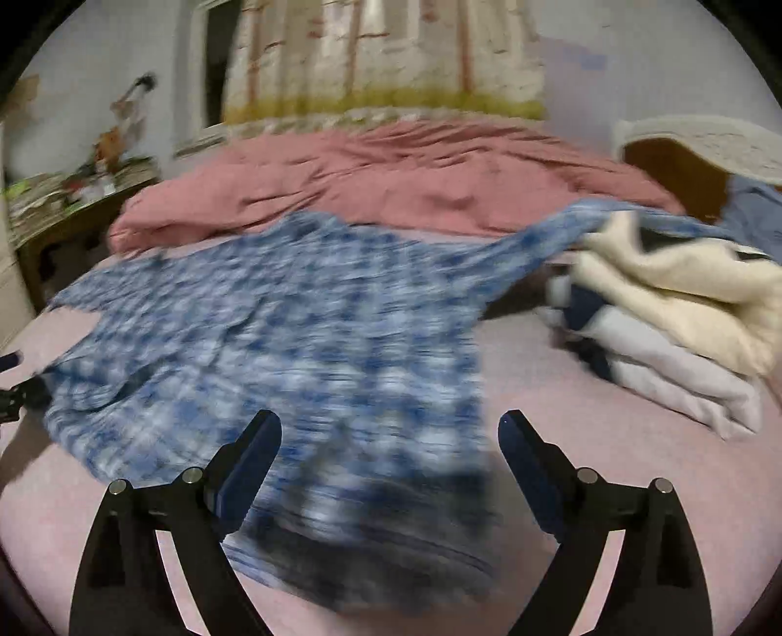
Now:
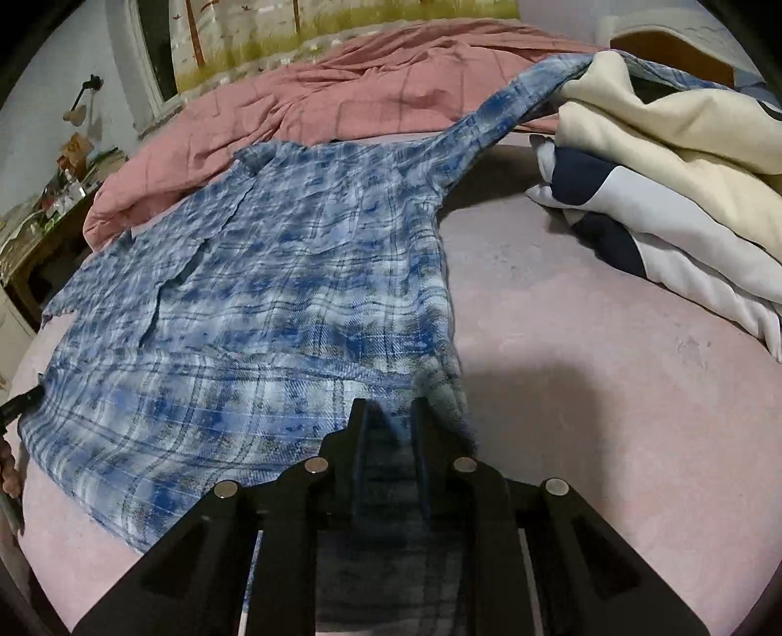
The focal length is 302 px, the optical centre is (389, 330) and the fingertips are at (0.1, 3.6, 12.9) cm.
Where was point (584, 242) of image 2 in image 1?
[579, 356]
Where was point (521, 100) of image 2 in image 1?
[551, 242]
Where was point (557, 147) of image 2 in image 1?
[570, 284]
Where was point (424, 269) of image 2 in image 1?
[468, 370]
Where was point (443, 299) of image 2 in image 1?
[482, 392]
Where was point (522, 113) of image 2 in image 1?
[551, 254]
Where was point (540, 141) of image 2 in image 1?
[555, 272]
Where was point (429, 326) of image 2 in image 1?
[471, 409]
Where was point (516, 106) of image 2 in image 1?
[547, 248]
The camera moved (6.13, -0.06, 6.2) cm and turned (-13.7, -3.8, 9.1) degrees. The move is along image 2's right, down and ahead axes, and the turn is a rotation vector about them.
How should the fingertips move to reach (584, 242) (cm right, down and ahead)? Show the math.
Same point in image 1: (579, 356)
Lens distortion: too large to triangulate
Depth by eye ≈ 18.6 cm
Right of the camera ≈ 14.7 cm
Down from the camera ≈ -6.6 cm
Offset = (right, down, depth) - fingertips = (14.7, -6.6, 18.6) - (0.1, 3.6, 12.9) = (14.6, -10.2, 5.7) cm
Between the fingers? no
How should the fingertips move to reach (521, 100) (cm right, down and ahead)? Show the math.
Same point in image 1: (551, 242)
Lens distortion: too large to triangulate
Depth by eye ≈ 16.6 cm
Right of the camera ≈ 10.2 cm
Down from the camera ≈ -17.8 cm
Offset = (right, down, depth) - fingertips = (10.2, -17.8, 16.6) - (0.1, 3.6, 12.9) = (10.1, -21.4, 3.7) cm
Between the fingers? no
